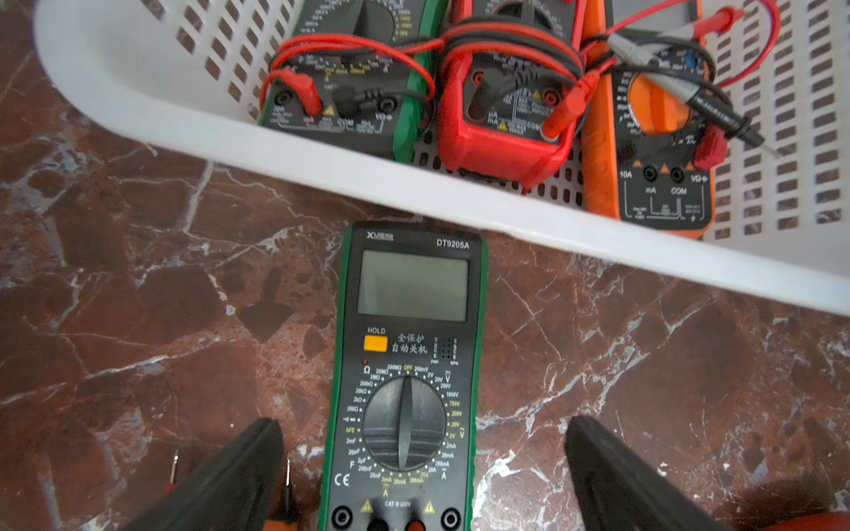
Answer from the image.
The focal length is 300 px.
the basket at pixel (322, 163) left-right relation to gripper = Left.
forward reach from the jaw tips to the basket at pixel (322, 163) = 3.5 centimeters.
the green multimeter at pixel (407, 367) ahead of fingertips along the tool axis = 5.8 centimeters.
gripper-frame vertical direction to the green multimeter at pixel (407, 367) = Down.
